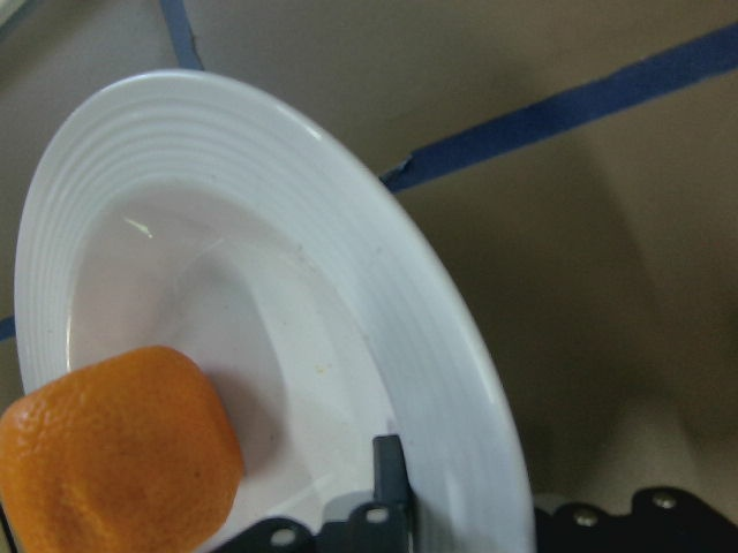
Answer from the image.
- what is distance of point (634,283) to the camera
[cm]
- I'd say 13.8cm.
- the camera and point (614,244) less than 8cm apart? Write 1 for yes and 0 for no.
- 0
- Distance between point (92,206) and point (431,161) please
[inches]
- 4.2in
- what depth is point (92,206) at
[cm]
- Maybe 17.0cm.
